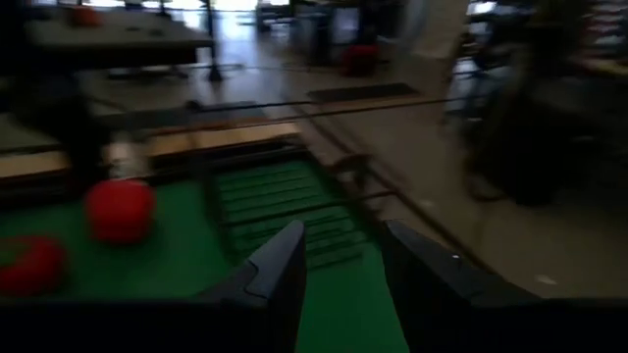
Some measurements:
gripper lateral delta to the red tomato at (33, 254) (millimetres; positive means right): -298
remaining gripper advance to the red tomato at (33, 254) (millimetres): 177
